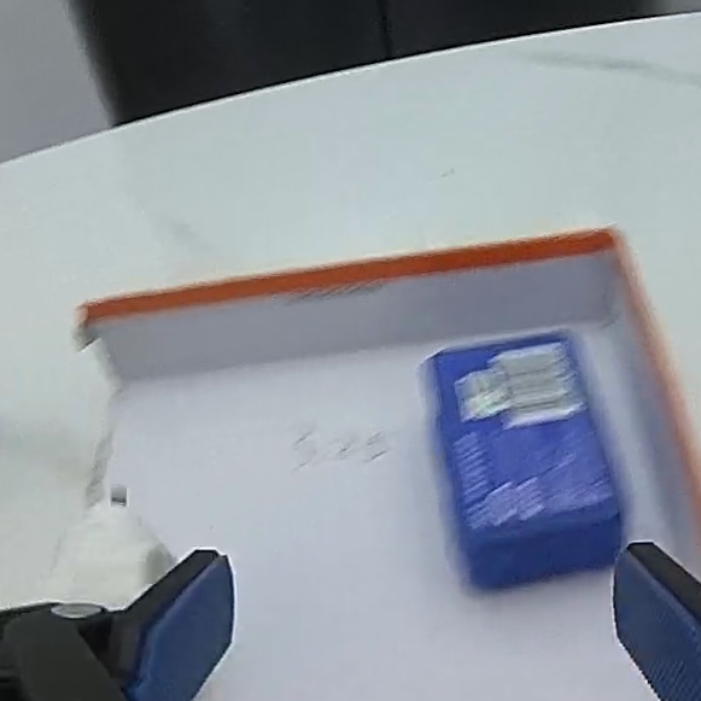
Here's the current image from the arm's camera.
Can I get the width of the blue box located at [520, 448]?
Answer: 0.055 metres
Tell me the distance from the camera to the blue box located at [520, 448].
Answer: 0.305 metres
